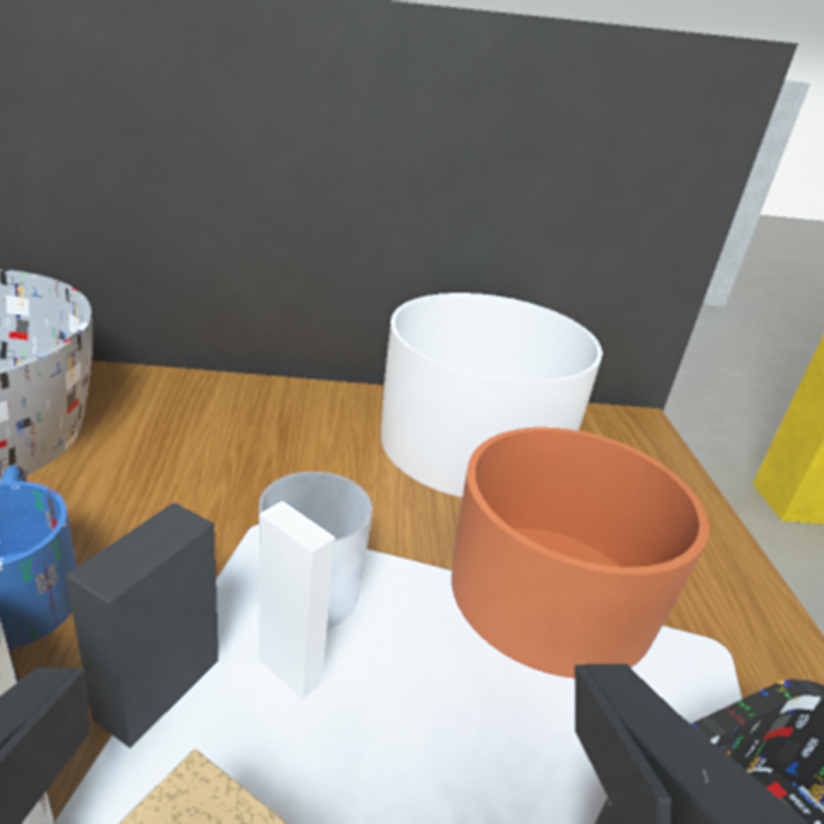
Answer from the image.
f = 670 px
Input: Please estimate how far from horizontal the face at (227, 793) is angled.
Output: 0 deg.
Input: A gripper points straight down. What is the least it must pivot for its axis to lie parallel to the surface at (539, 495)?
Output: 3 deg.
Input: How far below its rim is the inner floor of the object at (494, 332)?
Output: 95 mm.
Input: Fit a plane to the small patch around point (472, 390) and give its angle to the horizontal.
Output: 90 deg.
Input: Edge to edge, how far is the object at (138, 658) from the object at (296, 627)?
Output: 21 mm.
